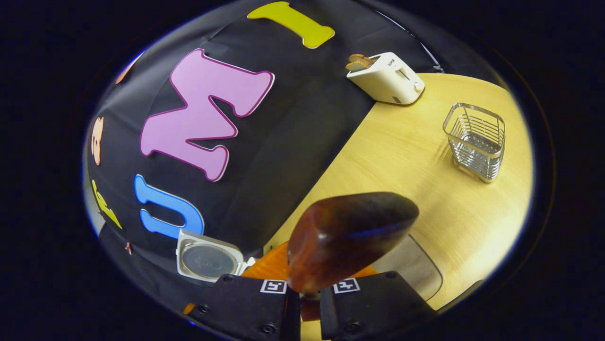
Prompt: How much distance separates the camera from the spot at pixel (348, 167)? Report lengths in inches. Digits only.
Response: 18.4

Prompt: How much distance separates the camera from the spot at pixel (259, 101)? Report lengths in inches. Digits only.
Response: 13.0

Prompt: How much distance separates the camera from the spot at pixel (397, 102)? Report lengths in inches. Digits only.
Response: 13.3

